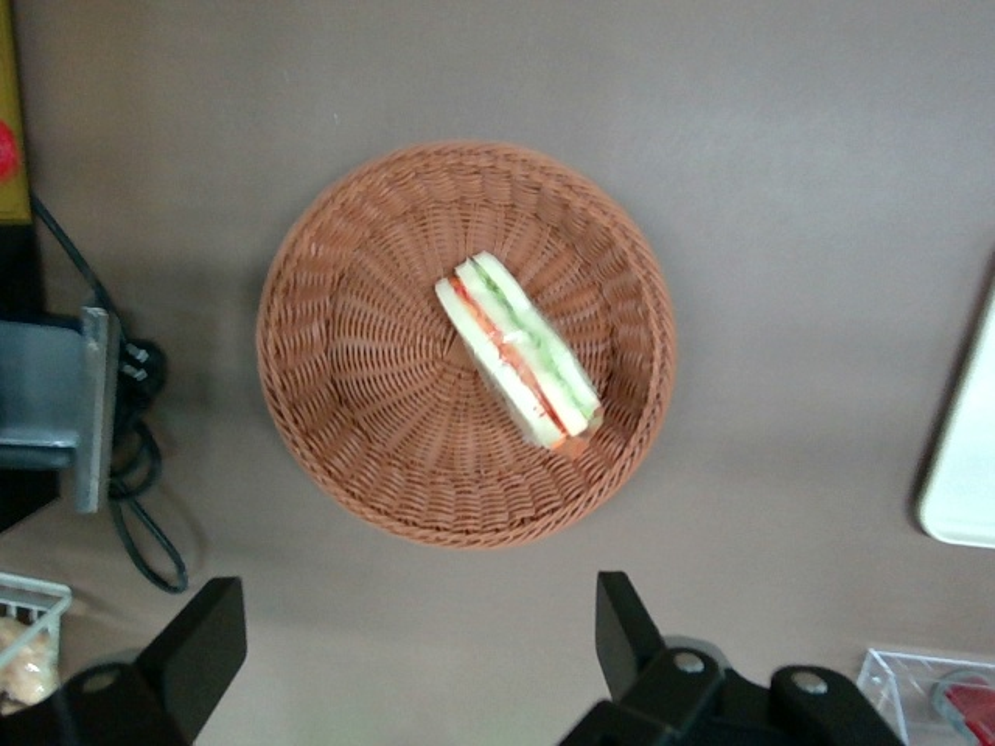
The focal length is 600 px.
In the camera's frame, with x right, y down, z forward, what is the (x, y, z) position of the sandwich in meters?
0.010, -0.018, 0.379
